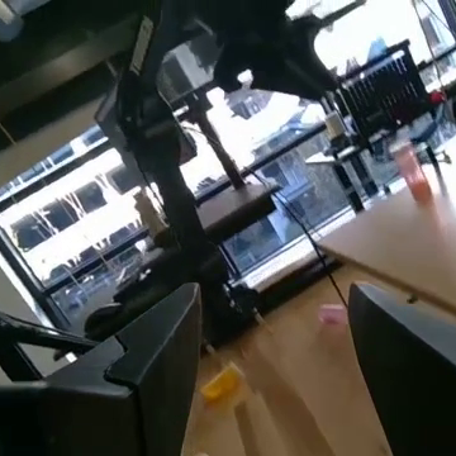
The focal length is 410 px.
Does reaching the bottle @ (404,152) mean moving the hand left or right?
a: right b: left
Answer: a
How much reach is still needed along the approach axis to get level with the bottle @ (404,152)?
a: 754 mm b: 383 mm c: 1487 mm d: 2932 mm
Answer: b
